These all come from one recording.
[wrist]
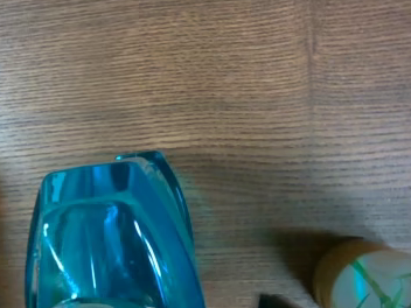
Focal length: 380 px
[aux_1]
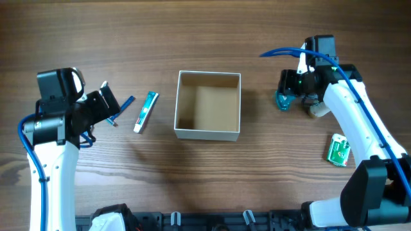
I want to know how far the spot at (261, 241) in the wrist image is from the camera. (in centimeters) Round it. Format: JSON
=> {"estimate_cm": 21}
